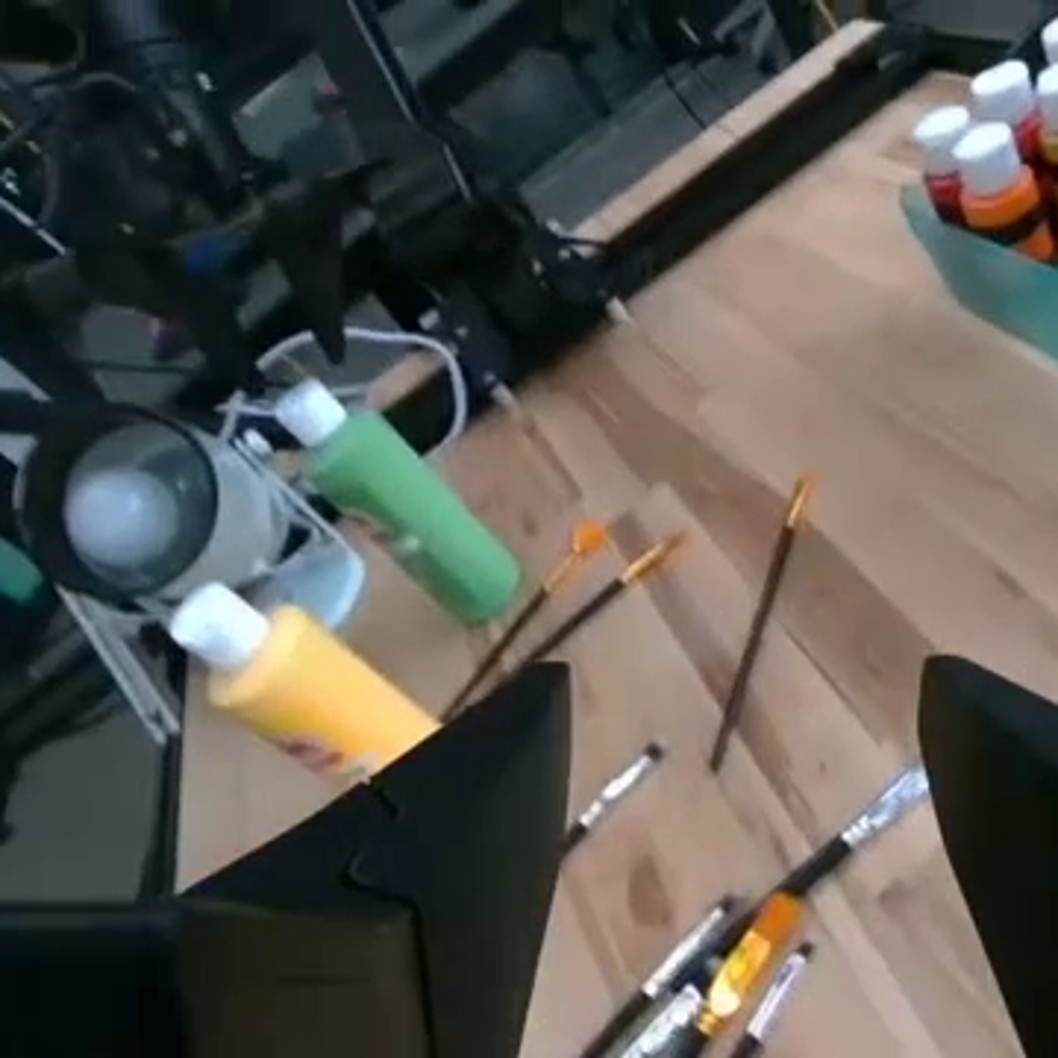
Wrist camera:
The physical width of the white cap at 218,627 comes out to 0.04 m.
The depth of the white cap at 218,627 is 0.37 m.
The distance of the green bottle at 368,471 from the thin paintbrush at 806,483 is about 0.22 m.
